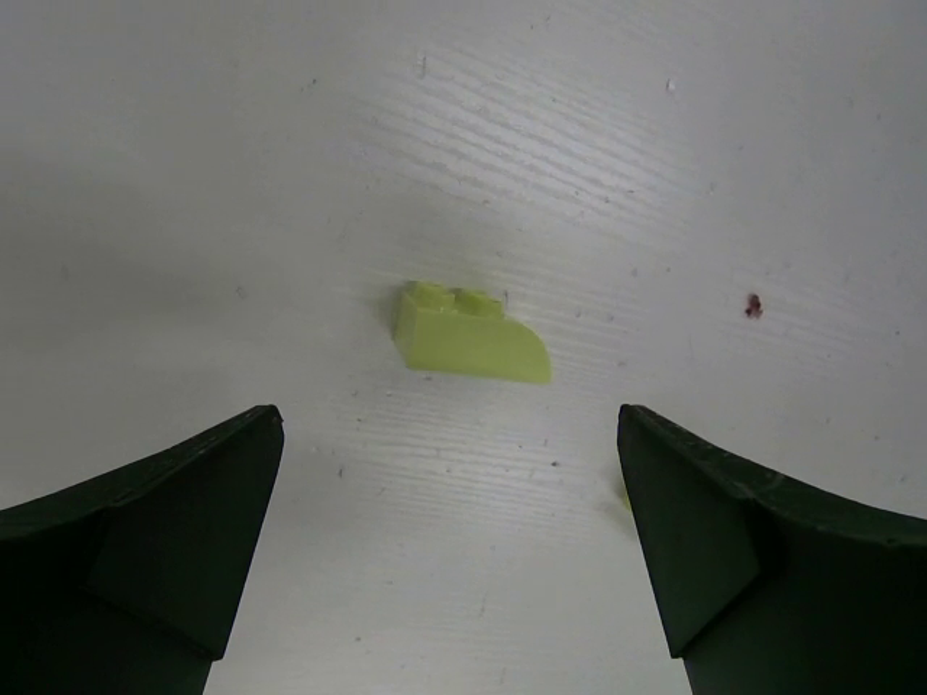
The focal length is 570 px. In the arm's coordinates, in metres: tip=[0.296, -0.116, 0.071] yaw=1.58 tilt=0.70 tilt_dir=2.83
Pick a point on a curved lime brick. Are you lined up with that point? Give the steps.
Curved lime brick: at (458, 332)
Going straight down, the gripper lands at: (409, 365)
Error right in the image ~ 0.010 m
Error up in the image ~ 0.018 m
Image right, in the arm's axes = (cos(yaw), sin(yaw)) = (cos(1.58), sin(1.58)) = (-0.009, 1.000)
Image up, in the arm's axes = (-sin(yaw), cos(yaw)) = (-1.000, -0.009)
Move = error right * image right + error up * image up = 0.010 * (-0.009, 1.000) + 0.018 * (-1.000, -0.009) = (-0.018, 0.010) m
Target = tip + move = (0.296, -0.116) + (-0.018, 0.010) = (0.278, -0.106) m
Length of the move = sqrt((-0.018)**2 + 0.010**2) = 0.021 m
Lined up (within 0.02 m)? 0.021 >= 0.02, so no
